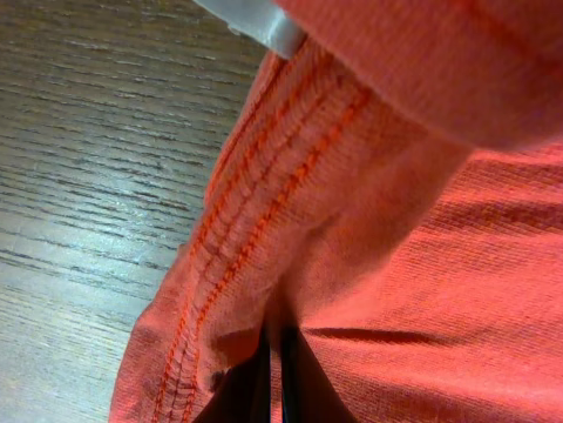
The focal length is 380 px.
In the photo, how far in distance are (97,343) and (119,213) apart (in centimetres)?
5.4

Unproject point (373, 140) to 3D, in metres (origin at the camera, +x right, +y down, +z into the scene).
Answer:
(0.016, -0.012, 0.065)

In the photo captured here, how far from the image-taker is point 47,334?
125 millimetres

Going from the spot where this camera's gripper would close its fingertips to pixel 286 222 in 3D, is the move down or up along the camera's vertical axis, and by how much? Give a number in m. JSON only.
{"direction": "up", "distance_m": 0.032}

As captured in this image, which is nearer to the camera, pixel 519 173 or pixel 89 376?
pixel 519 173

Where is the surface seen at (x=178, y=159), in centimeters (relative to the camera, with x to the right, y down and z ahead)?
(-2.2, -1.1, 8.3)

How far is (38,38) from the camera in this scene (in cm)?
7.7

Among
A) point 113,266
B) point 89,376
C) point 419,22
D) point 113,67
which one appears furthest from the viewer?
point 89,376

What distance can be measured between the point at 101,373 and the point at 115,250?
5.6 cm

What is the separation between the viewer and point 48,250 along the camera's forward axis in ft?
0.35

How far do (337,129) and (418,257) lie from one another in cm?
3.3

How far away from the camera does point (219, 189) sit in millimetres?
80

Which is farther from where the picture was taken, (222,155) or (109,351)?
(109,351)

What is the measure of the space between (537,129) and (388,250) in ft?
0.11

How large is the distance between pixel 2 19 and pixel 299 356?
0.297ft

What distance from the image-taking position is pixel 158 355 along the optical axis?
109mm

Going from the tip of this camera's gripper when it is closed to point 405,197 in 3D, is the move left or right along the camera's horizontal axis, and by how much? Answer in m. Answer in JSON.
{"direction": "right", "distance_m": 0.025}

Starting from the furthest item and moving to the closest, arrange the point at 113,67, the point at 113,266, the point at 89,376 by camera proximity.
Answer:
1. the point at 89,376
2. the point at 113,266
3. the point at 113,67

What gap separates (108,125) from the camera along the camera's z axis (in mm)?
83

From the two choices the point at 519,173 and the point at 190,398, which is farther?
the point at 190,398

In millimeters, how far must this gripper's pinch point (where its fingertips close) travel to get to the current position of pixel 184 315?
25

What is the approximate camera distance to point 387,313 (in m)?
0.09

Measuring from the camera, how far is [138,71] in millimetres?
75

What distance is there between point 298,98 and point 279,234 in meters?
0.03

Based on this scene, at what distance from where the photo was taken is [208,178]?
0.275ft

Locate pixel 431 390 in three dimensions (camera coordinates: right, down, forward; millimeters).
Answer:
(39, 46, 98)

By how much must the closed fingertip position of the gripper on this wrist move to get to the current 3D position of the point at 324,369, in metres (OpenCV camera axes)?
(0.013, 0.008, 0.006)
